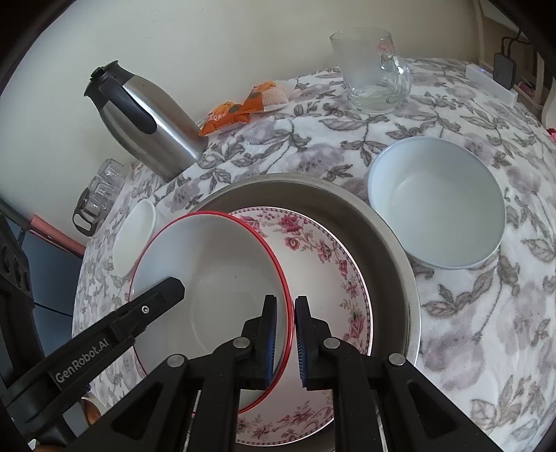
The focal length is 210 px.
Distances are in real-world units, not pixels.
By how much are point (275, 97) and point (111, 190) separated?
0.519 meters

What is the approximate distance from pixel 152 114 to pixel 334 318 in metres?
0.370

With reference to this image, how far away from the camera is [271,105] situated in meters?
0.295

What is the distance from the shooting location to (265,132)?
0.289 metres

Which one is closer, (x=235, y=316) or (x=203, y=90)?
(x=235, y=316)

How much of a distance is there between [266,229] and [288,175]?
0.048m

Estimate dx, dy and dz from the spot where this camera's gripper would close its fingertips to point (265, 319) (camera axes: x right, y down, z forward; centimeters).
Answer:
(-0.8, -0.3, -3.6)

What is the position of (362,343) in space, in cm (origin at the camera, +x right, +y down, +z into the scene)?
(4.5, 5.5, 10.6)

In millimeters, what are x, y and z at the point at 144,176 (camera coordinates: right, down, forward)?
(-356, -178, 452)

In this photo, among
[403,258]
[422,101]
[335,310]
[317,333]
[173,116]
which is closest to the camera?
[317,333]

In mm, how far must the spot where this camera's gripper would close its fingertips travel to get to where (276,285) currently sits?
13

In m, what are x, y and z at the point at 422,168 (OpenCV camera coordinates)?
(0.120, -0.065, 0.145)

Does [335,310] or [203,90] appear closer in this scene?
[335,310]

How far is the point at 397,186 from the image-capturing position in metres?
0.153

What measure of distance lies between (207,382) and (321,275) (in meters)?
0.102

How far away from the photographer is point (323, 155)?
0.768 feet

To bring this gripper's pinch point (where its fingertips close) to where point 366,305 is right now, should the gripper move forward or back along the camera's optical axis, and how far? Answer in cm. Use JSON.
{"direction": "back", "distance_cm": 2.0}

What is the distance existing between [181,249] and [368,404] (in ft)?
0.448

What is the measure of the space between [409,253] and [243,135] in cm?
29.9

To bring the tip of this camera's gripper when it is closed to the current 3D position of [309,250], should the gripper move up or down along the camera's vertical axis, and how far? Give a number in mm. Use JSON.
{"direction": "up", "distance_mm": 33}

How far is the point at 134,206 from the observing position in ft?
1.344

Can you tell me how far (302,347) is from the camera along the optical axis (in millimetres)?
79

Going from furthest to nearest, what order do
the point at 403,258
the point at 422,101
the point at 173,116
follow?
the point at 173,116 → the point at 422,101 → the point at 403,258

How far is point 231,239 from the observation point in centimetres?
12.9

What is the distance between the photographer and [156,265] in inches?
4.97

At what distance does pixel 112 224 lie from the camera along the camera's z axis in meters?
0.445
